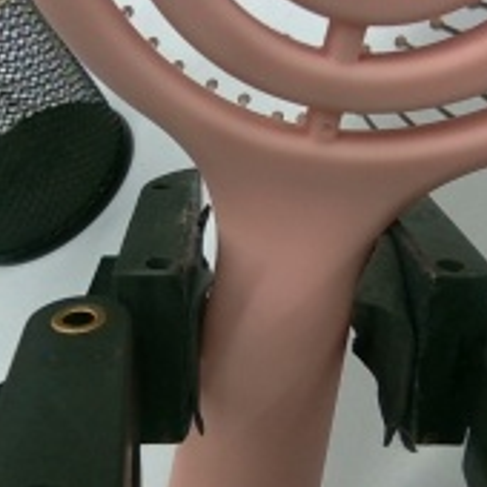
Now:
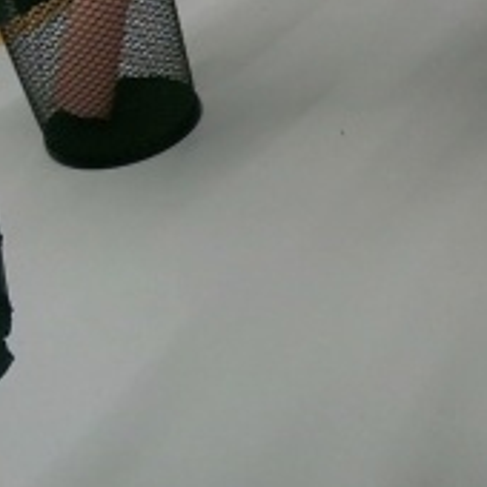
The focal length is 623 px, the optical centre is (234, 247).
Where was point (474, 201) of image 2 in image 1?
hidden
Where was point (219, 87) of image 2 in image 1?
hidden
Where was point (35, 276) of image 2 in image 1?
out of view
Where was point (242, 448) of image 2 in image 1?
out of view
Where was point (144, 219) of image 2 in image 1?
hidden
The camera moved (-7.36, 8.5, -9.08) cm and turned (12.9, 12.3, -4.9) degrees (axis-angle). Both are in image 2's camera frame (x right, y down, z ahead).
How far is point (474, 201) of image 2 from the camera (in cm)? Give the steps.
In image 1: hidden, so can't triangulate
Depth ≈ 23.4 cm
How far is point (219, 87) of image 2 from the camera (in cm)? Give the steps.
In image 1: hidden, so can't triangulate
Depth ≈ 34.3 cm
